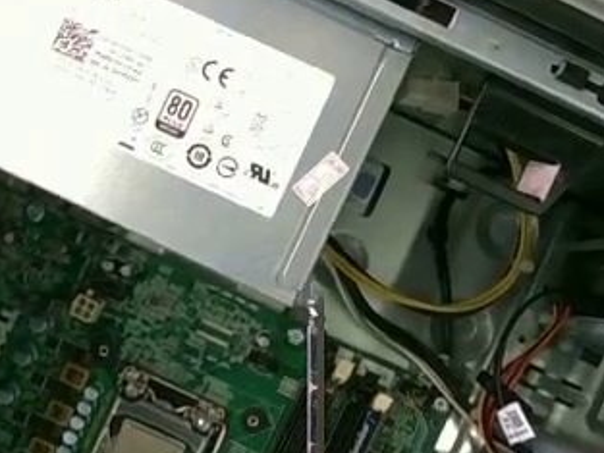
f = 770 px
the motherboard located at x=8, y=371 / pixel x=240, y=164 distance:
194mm
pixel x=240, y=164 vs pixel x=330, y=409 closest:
pixel x=240, y=164
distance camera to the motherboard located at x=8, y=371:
340mm
